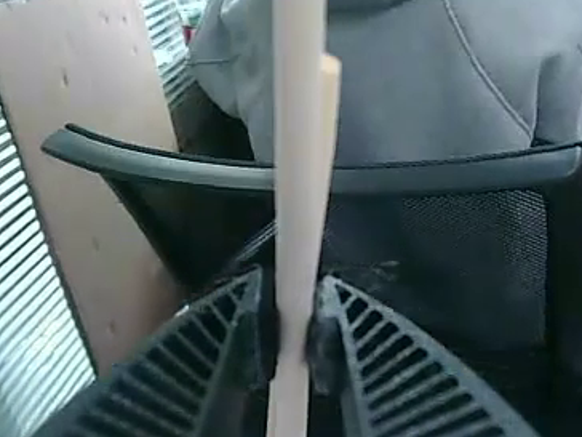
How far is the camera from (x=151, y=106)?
1419 millimetres

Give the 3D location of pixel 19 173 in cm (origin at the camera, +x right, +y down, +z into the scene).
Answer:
(-40.0, -6.7, 109.3)

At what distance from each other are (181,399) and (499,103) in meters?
0.693

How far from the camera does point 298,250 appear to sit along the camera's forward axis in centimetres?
12.6

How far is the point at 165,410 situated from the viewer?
0.316 ft

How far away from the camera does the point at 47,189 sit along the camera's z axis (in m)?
1.130

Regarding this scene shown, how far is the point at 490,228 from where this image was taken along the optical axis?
0.574 meters

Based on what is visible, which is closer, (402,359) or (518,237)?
(402,359)

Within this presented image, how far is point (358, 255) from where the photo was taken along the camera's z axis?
2.170ft

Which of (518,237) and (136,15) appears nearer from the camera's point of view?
(518,237)

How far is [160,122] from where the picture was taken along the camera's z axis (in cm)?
145.3

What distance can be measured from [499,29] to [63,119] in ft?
2.384

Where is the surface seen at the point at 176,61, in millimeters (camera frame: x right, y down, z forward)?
(-243, -334, 1539)

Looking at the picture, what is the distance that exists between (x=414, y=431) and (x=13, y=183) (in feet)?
3.535

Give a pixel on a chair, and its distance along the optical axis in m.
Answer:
(445, 186), 0.503 m

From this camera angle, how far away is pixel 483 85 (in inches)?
28.75

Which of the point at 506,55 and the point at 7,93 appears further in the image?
the point at 7,93

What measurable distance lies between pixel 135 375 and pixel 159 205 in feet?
2.167
